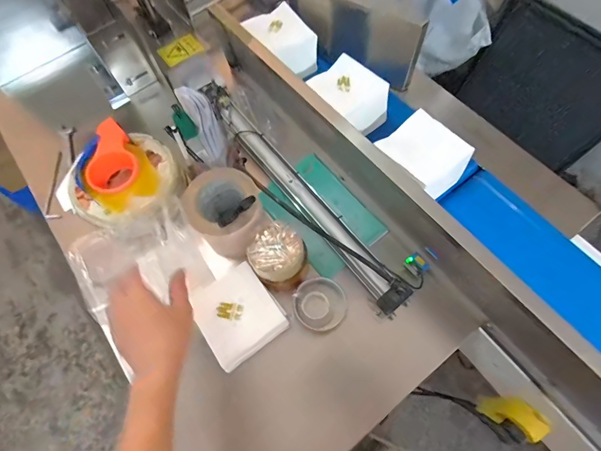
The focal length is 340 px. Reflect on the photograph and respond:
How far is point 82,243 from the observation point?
51.8cm

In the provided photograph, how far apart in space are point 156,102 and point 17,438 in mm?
1252

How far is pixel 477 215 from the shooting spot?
64.7cm

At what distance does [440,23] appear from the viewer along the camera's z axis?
1.27 m

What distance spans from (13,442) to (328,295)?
4.359 feet

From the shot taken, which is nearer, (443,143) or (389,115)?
(443,143)

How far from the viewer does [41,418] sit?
116.8 centimetres

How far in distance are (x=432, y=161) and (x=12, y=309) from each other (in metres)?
1.66

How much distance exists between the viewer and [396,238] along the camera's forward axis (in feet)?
1.92

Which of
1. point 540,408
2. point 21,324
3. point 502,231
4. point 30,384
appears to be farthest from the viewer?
point 21,324

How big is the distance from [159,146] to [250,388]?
0.57 meters

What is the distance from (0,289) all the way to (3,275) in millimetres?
73

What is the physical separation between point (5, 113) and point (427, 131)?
89.1cm

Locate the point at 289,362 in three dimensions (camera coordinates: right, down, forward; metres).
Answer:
(-0.027, 0.337, 0.827)

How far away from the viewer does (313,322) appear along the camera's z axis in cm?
52.9

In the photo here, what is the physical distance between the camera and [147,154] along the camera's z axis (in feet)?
2.02

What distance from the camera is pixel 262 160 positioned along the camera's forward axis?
623 millimetres

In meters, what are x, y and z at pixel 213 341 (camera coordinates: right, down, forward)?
(-0.132, 0.174, 0.505)

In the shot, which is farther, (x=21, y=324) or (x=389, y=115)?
(x=21, y=324)

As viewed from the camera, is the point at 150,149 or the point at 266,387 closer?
the point at 150,149

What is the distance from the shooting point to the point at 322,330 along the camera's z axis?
52.1 cm

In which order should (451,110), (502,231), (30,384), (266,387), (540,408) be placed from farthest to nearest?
(30,384), (266,387), (451,110), (502,231), (540,408)

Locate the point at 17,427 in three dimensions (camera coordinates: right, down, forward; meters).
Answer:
(-0.964, 0.690, 1.145)
